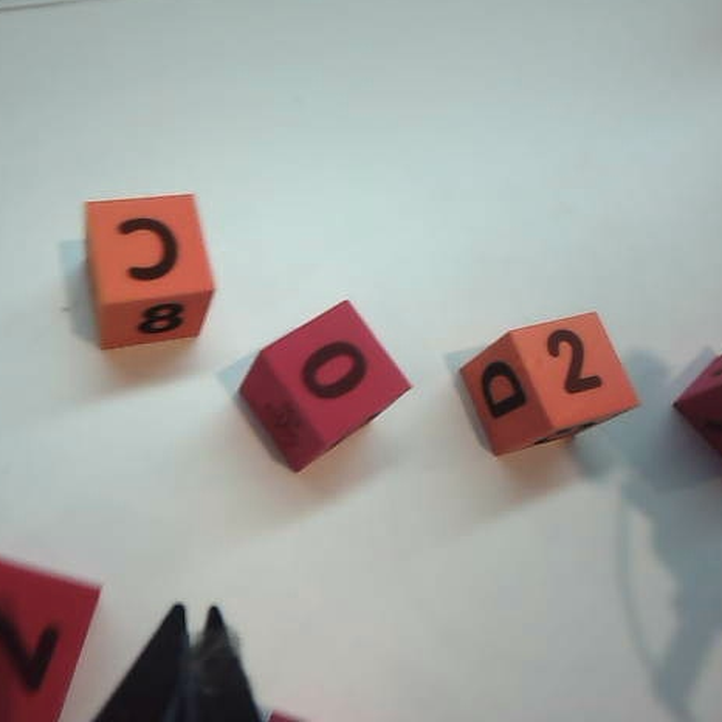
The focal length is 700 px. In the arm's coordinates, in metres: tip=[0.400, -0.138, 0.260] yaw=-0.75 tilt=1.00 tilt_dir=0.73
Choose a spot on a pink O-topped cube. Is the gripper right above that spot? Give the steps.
Pink O-topped cube: pixel (319, 381)
Spot straight below the gripper: (151, 694)
Offset right in the image ≈ 0.059 m
Offset up in the image ≈ 0.120 m
Image right, in the arm's axes = (cos(yaw), sin(yaw)) = (cos(-0.75), sin(-0.75)) = (0.732, -0.682)
Image up, in the arm's axes = (-sin(yaw), cos(yaw)) = (0.682, 0.732)
Move = offset right × image right + offset up × image up = 0.059 × (0.732, -0.682) + 0.120 × (0.682, 0.732) = (0.125, 0.048) m
New position = tip + move = (0.400, -0.138) + (0.125, 0.048) = (0.525, -0.090) m
Distance to move = √(0.125² + 0.048²) = 0.134 m
Lined up (within 0.02 m)? 0.134 ≥ 0.02, so no
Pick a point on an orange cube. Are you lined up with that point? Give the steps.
Orange cube: pixel (147, 257)
Spot straight below the gripper: (151, 694)
Offset right in the image ≈ -0.020 m
Offset up in the image ≈ 0.168 m
Image right, in the arm's axes = (cos(yaw), sin(yaw)) = (cos(-0.75), sin(-0.75)) = (0.732, -0.682)
Image up, in the arm's axes = (-sin(yaw), cos(yaw)) = (0.682, 0.732)
Move = offset right × image right + offset up × image up = -0.020 × (0.732, -0.682) + 0.168 × (0.682, 0.732) = (0.100, 0.137) m
New position = tip + move = (0.400, -0.138) + (0.100, 0.137) = (0.500, -0.001) m
Distance to move = √(0.100² + 0.137²) = 0.170 m
Lined up (within 0.02 m)? 0.170 ≥ 0.02, so no
